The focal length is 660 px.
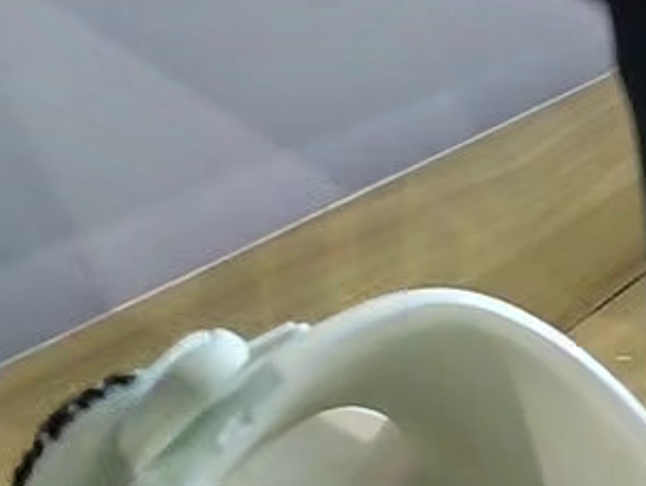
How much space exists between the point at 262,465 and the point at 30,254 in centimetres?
28.8

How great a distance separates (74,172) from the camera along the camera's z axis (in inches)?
17.02

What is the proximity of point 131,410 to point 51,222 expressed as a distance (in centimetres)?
35.4

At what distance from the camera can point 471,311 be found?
0.468ft

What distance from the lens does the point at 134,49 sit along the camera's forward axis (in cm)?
42.8

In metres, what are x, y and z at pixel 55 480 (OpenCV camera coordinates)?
(-0.042, 0.038, 0.109)

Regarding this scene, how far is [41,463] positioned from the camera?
11.3 cm

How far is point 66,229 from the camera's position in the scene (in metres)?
0.437

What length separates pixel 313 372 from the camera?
0.422 ft

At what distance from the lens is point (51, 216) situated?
0.432m

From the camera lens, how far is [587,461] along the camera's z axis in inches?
6.14

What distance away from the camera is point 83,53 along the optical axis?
16.38 inches

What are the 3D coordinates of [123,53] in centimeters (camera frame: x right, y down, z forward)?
(-12.9, -12.3, 42.6)

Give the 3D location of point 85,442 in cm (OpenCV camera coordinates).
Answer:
(-3.8, 3.2, 11.0)
